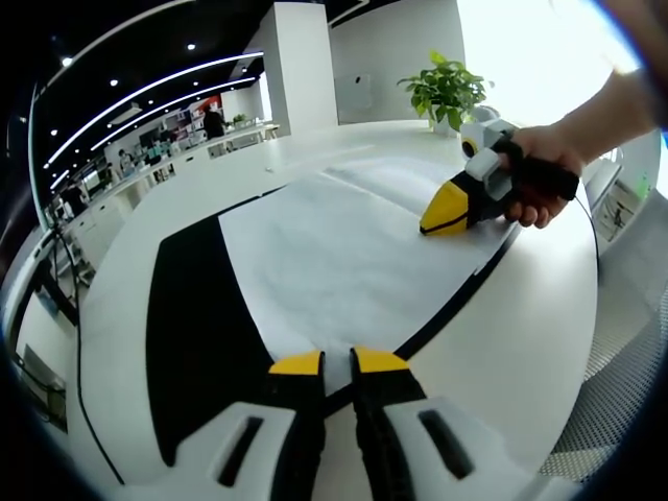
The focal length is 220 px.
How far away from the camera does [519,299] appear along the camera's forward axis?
0.131m

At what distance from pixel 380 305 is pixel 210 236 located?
23.1 cm

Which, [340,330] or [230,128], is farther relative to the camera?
[230,128]

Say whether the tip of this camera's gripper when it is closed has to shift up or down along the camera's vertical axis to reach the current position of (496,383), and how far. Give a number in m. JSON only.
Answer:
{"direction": "down", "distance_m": 0.022}

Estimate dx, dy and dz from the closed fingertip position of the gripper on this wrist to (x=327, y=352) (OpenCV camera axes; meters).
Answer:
(-0.009, 0.003, 0.008)

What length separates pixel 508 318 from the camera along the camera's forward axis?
0.395 feet

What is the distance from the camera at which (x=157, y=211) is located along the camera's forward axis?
0.403m

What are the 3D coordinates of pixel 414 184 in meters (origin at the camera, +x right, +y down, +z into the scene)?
(0.110, -0.093, 0.287)

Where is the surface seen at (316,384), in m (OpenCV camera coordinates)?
(-0.008, 0.054, 0.077)

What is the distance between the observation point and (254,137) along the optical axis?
3380mm

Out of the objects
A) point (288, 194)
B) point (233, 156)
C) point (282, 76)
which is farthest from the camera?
point (282, 76)

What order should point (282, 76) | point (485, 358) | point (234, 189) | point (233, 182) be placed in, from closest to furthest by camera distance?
point (485, 358), point (234, 189), point (233, 182), point (282, 76)

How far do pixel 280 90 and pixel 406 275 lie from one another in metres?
2.994

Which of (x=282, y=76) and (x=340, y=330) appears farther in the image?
(x=282, y=76)

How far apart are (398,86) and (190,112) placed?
419.0 centimetres

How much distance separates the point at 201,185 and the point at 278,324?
20.16 inches

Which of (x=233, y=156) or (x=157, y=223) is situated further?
(x=233, y=156)

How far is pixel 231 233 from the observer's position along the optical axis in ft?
0.825

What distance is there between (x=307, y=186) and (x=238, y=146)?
13.576 feet

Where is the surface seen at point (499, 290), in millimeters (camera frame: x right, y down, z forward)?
(133, 33, 142)

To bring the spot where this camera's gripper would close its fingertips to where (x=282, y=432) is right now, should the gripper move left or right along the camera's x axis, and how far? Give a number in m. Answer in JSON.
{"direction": "left", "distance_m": 0.020}

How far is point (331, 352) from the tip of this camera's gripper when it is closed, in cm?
1.1

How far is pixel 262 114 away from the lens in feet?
17.375

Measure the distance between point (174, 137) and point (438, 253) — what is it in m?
5.210

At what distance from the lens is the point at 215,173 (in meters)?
0.554

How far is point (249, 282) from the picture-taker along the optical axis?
17.9cm

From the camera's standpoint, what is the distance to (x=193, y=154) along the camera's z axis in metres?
1.716
